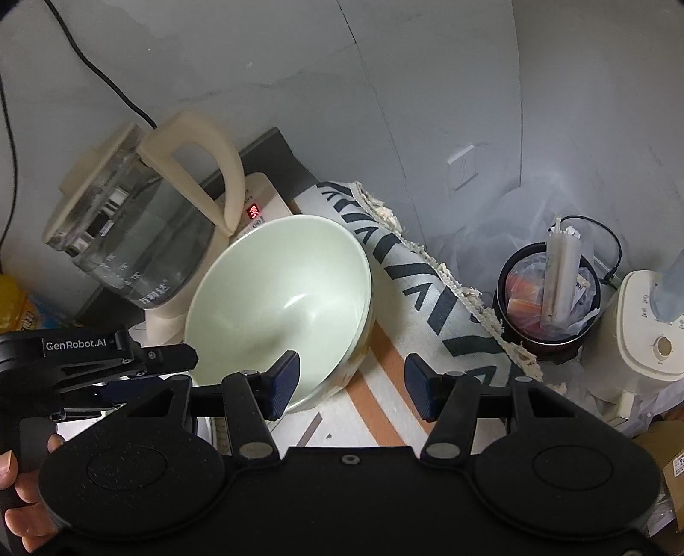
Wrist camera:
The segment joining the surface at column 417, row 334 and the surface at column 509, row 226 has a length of 0.623 m.
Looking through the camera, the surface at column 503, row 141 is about 0.673 m away.
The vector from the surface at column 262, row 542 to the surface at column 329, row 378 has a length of 0.134 m.
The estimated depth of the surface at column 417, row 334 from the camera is 0.230 m.
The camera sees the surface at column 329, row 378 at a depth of 0.167 m.
